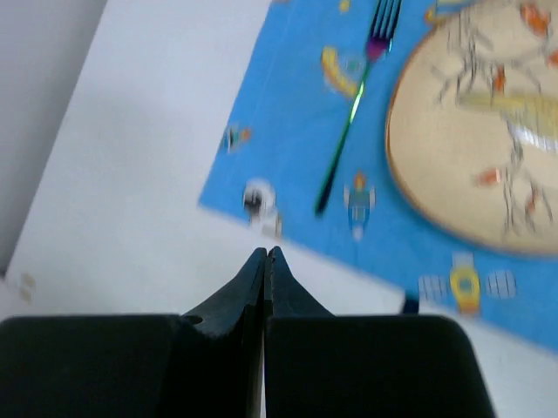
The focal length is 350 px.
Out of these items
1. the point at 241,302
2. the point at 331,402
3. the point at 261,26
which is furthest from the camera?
the point at 261,26

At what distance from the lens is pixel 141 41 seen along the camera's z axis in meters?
0.413

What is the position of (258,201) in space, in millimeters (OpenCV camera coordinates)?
(-22, -10, 337)

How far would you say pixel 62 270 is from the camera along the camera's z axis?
0.425 m

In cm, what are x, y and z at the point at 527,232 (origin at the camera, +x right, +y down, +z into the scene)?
(17.9, 1.5, 24.6)

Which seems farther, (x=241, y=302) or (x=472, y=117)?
(x=472, y=117)

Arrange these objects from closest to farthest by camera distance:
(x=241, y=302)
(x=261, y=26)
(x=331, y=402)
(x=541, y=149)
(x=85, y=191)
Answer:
(x=331, y=402)
(x=241, y=302)
(x=541, y=149)
(x=261, y=26)
(x=85, y=191)

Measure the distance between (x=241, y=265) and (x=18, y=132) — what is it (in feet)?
1.139

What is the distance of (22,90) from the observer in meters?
0.419

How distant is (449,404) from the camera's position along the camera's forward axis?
1.13 inches

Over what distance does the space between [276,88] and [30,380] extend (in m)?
0.339

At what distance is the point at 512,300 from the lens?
0.841ft

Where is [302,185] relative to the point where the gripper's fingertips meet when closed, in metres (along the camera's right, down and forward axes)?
(0.026, -0.043, 0.173)

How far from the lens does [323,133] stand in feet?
1.044

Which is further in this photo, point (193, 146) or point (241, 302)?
point (193, 146)

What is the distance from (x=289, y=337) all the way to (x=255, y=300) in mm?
58

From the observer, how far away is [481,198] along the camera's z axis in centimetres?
26.2

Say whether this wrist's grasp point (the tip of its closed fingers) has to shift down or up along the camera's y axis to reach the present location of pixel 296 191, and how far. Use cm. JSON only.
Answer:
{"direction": "up", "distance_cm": 3.8}

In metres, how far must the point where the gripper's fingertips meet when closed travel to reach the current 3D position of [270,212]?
0.184

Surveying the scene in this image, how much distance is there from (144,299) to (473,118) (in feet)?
1.193

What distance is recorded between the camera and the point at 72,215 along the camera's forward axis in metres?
0.427

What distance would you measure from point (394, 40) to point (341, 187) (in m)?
0.138

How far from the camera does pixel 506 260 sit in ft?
0.852

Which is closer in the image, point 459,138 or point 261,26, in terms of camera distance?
point 459,138

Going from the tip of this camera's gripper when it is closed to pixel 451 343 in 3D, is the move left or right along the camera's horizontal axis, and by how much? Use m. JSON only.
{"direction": "right", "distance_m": 0.021}

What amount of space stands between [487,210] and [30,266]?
0.523 m

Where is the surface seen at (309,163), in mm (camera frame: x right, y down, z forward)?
(26, -45, 322)
